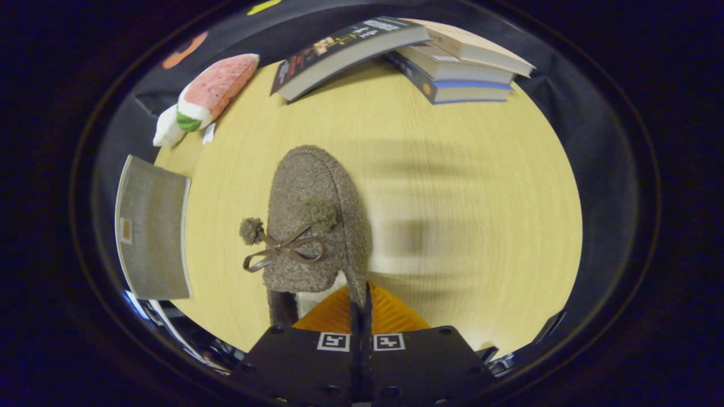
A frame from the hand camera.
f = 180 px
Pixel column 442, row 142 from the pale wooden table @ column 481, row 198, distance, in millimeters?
approx. 86 millimeters
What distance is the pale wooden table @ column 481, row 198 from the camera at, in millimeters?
approx. 169 millimeters
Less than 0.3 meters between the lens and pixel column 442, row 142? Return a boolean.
true
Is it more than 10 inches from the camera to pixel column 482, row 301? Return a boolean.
false
